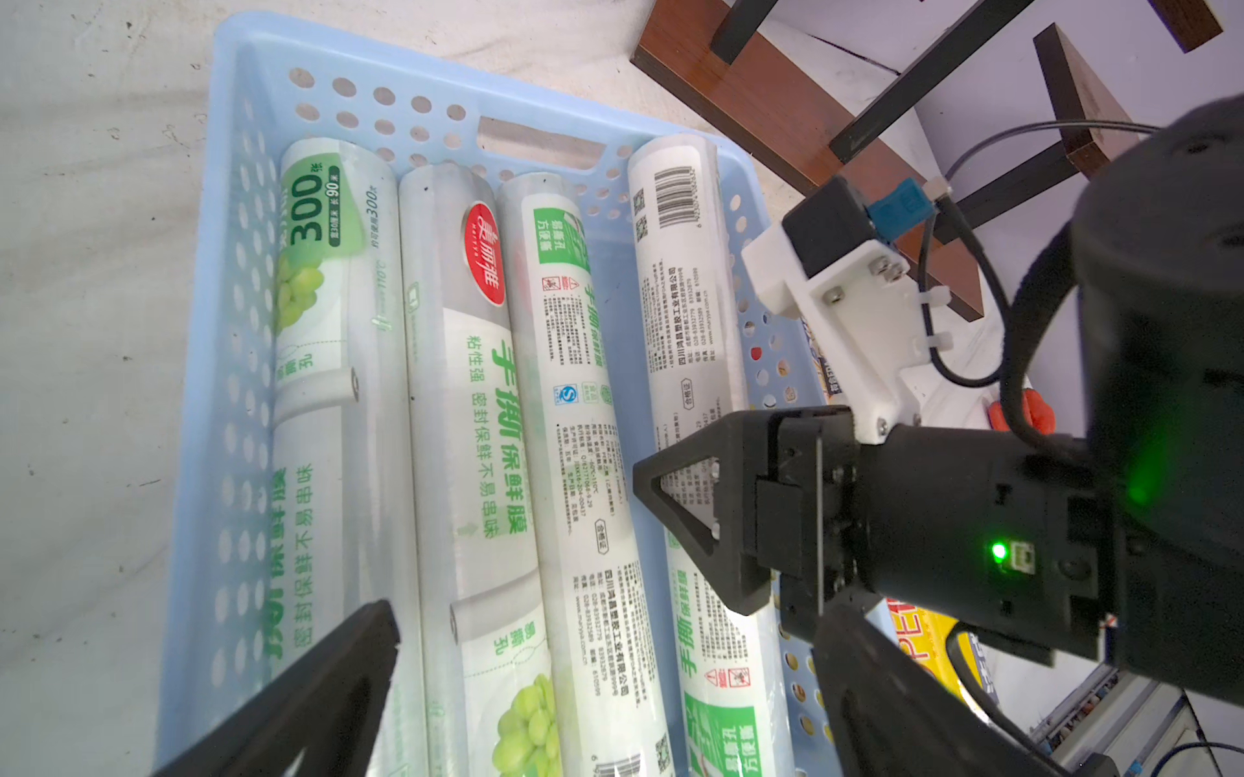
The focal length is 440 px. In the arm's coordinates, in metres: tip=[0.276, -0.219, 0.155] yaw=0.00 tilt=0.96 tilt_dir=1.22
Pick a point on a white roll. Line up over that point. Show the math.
White roll: at (681, 281)
Where the gripper would land: (513, 611)
Gap right in the picture ≈ 0.059 m
Gap up in the picture ≈ 0.133 m
Picture right, in the arm's axes = (cos(yaw), sin(yaw)) = (cos(0.00), sin(0.00)) = (1.000, 0.000)
Picture up, in the arm's axes = (-sin(yaw), cos(yaw)) = (0.000, 1.000)
Move = gap right × picture right + gap up × picture up = 0.059 × (1.000, 0.000) + 0.133 × (0.000, 1.000) = (0.059, 0.133) m
New position = tip + move = (0.276, -0.219) + (0.059, 0.133) = (0.335, -0.086) m
Distance to move = √(0.059² + 0.133²) = 0.145 m
Already lined up (within 0.02 m)? 0.145 ≥ 0.02, so no
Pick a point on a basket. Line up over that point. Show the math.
Basket: at (227, 201)
Where the gripper would land: (513, 611)
Gap right in the picture ≈ -0.111 m
Gap up in the picture ≈ 0.116 m
Picture right, in the arm's axes = (cos(yaw), sin(yaw)) = (cos(0.00), sin(0.00)) = (1.000, 0.000)
Picture up, in the arm's axes = (-sin(yaw), cos(yaw)) = (0.000, 1.000)
Move = gap right × picture right + gap up × picture up = -0.111 × (1.000, 0.000) + 0.116 × (0.000, 1.000) = (-0.111, 0.116) m
New position = tip + move = (0.276, -0.219) + (-0.111, 0.116) = (0.165, -0.103) m
Distance to move = √((-0.111)² + 0.116²) = 0.161 m
Already lined up (within 0.02 m)? 0.161 ≥ 0.02, so no
